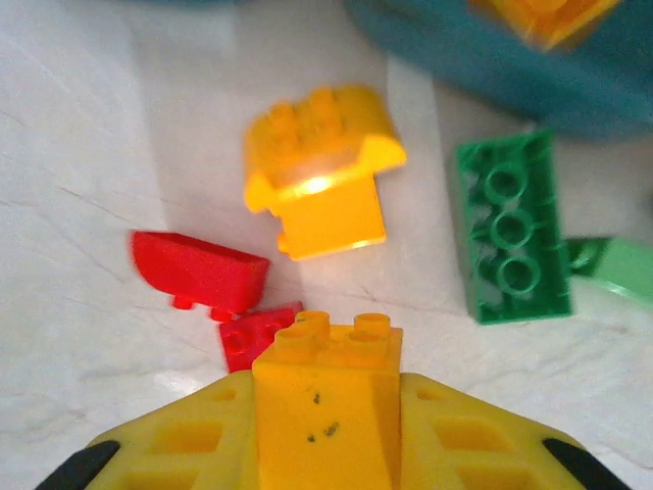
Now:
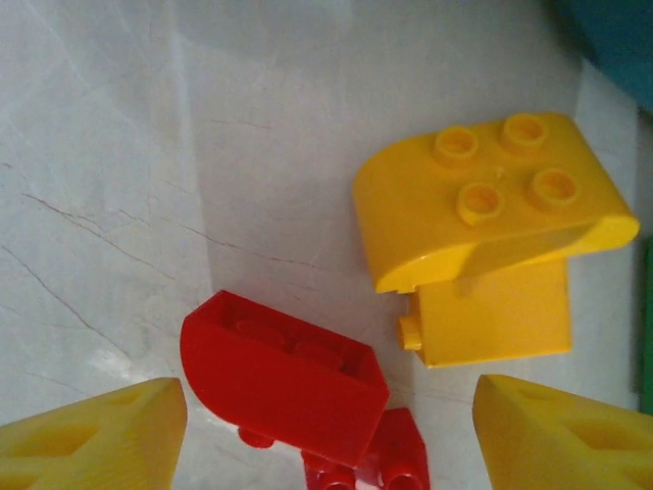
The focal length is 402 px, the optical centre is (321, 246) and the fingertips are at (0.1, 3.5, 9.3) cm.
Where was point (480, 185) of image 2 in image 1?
[294, 132]
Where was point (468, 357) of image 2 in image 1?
[318, 250]
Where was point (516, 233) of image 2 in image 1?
[310, 156]
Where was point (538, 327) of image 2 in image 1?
[360, 224]
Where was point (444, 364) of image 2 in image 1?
[303, 257]
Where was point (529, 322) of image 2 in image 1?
[353, 221]
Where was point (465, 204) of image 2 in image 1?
[283, 144]
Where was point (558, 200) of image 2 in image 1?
[338, 133]
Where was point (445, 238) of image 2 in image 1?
[270, 165]
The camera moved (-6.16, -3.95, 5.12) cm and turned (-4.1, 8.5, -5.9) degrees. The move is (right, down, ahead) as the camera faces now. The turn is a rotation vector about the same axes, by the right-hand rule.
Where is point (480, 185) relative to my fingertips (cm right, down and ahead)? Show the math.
In image 1: (294, 132)
Lens distortion: small
Without the rotation = (294, 132) rotated by (4.1, -8.5, 5.9) degrees = (246, 92)
Shift in x = 246 - 480 = -234 px
Pixels from centre = 246 - 321 = -75 px
Depth = (focal length · move right - pixels from centre · move ahead) / shift = (402 · (-6.16) - (-75) · 5.12) / (-234) = (-2476.32 - (-384)) / (-234) = -2092.32 / (-234) = 8.9 cm
Right of the camera = (x - centre x) · depth / focal length = (480 - 321) · 8.9 / 402 = 3.5 cm
Down from the camera = (y - centre y) · depth / focal length = (185 - 246) · 8.9 / 402 = -1.4 cm
Offset = (right, down, depth) - fingertips = (3.5, -1.4, 8.9) - (0.1, 3.5, 9.3) = (3.4, -4.9, -0.4) cm
Between the fingers? no
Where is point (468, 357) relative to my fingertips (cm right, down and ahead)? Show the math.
In image 1: (318, 250)
Lens distortion: small
Without the rotation = (318, 250) rotated by (4.1, -8.5, 5.9) degrees = (259, 218)
Shift in x = 259 - 468 = -209 px
Pixels from centre = 259 - 321 = -62 px
Depth = (focal length · move right - pixels from centre · move ahead) / shift = (402 · (-6.16) - (-62) · 5.12) / (-209) = (-2476.32 - (-317.44)) / (-209) = -2158.88 / (-209) = 10.3 cm
Right of the camera = (x - centre x) · depth / focal length = (468 - 321) · 10.3 / 402 = 3.8 cm
Down from the camera = (y - centre y) · depth / focal length = (357 - 246) · 10.3 / 402 = 2.8 cm
Offset = (right, down, depth) - fingertips = (3.8, 2.8, 10.3) - (0.1, 3.5, 9.3) = (3.7, -0.7, 1.0) cm
Between the fingers? maybe
